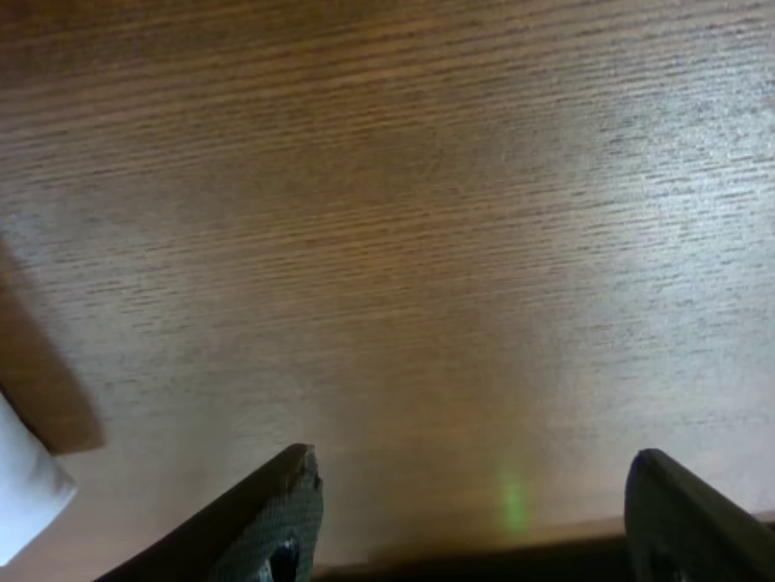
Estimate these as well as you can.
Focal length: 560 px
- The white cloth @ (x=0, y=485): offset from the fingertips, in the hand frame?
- 16.9 cm left; 8.0 cm down; 7.4 cm forward
